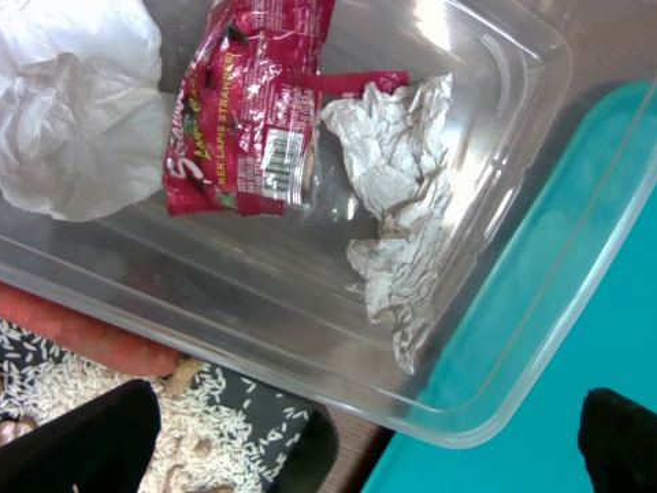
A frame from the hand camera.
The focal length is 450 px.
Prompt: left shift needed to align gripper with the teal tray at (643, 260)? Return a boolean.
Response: False

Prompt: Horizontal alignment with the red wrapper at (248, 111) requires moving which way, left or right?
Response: Left.

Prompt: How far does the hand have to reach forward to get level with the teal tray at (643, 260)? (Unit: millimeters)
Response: About 168 millimetres.

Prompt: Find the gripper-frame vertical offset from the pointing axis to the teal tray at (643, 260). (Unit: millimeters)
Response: Down 53 millimetres.

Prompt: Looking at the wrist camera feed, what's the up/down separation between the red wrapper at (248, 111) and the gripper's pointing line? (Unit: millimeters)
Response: Up 39 millimetres.

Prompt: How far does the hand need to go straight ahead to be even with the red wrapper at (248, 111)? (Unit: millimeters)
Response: About 135 millimetres.

